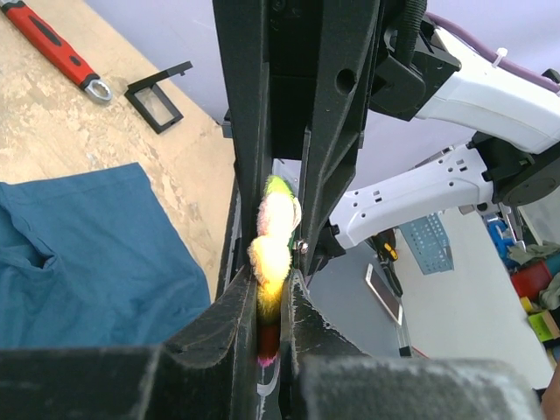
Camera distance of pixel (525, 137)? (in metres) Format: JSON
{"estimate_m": 0.366}
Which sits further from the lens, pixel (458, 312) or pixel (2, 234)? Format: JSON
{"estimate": "pixel (458, 312)"}
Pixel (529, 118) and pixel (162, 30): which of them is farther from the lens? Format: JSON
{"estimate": "pixel (162, 30)"}
